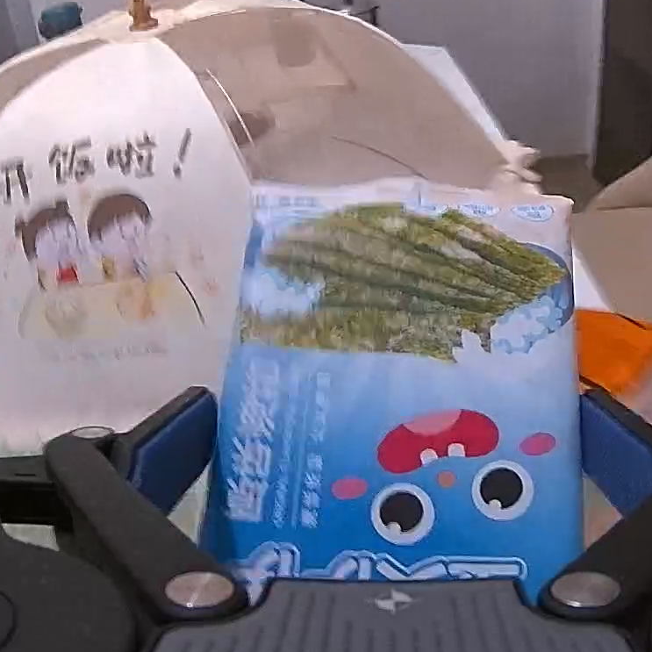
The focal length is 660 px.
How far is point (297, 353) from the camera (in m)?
0.126
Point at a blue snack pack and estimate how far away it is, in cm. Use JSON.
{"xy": [403, 437], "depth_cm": 11.6}
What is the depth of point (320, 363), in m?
0.124
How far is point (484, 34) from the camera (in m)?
1.979
